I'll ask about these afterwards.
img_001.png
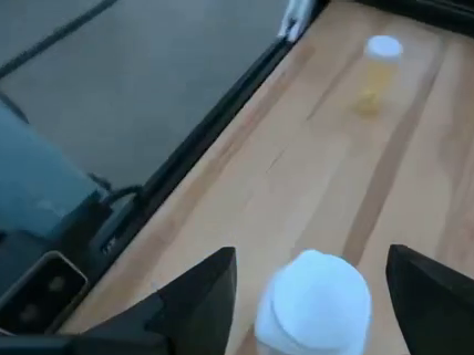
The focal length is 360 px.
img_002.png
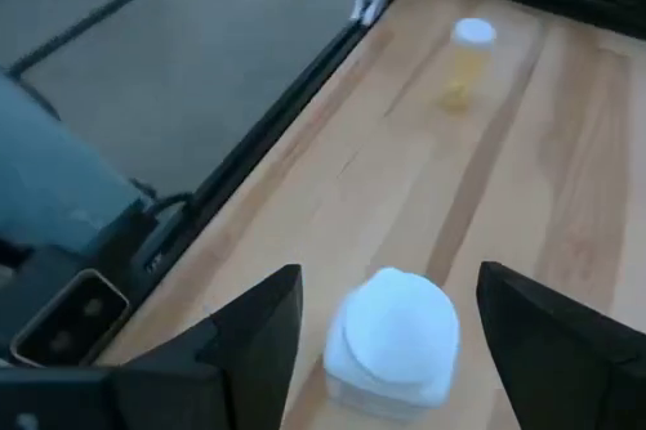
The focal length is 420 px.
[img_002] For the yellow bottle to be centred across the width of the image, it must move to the left.
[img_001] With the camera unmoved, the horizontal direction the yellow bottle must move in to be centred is left.
